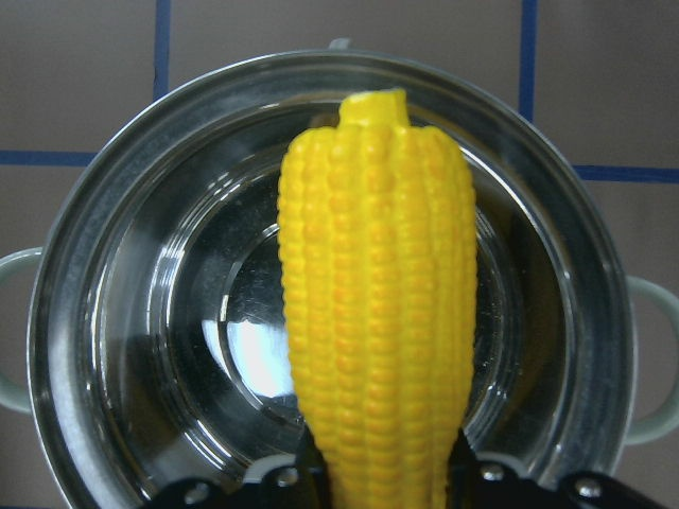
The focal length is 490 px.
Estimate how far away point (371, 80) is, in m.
0.20
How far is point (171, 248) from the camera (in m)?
0.26
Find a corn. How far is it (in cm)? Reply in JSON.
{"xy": [378, 233], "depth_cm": 12.0}
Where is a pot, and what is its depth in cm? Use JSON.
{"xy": [159, 370], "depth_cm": 25.8}
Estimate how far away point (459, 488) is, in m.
0.12
